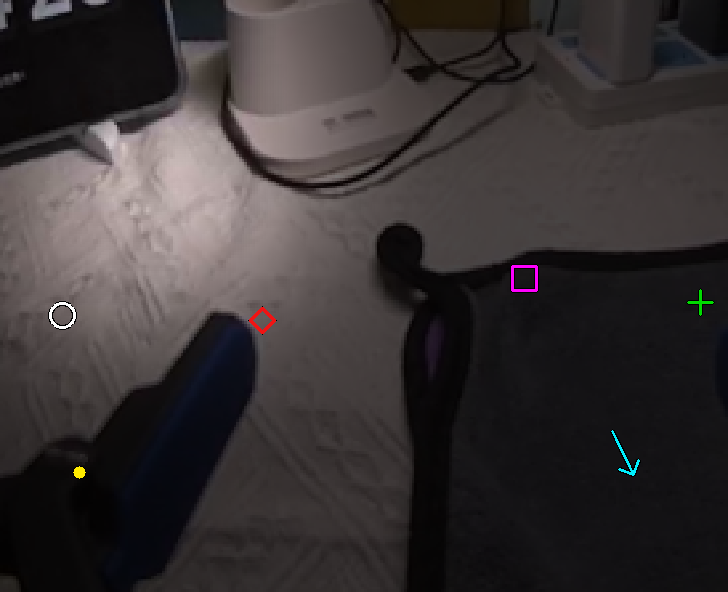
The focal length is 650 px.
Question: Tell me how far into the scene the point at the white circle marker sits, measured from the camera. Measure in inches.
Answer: 10.1 inches

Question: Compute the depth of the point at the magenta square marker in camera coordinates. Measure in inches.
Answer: 9.3 inches

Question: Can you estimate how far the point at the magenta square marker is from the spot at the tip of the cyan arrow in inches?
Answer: 3.4 inches

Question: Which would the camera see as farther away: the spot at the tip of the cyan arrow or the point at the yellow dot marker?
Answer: the spot at the tip of the cyan arrow

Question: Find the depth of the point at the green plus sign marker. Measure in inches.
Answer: 8.8 inches

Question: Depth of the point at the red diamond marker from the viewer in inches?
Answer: 10.0 inches

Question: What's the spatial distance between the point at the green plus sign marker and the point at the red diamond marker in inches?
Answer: 6.6 inches

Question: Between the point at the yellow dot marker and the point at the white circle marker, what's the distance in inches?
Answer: 7.8 inches

